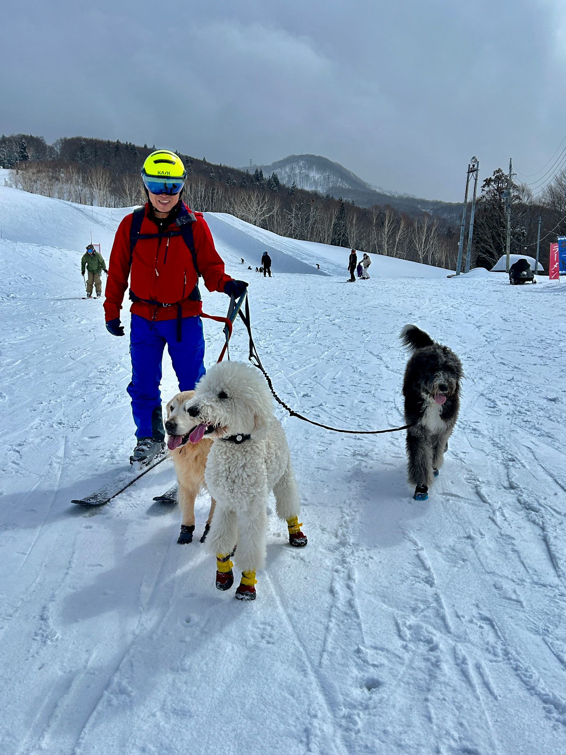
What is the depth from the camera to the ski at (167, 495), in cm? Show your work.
Edge pixels: (153, 498), (178, 498)
Physical size parallel to the image plane: about 19.1 cm
Size in the image = 178 - 153 = 25 px
Focal length: about 440 px
Depth = focal length * physical size / size in the image = 440 * 19.1 / 25 = 336.2 cm
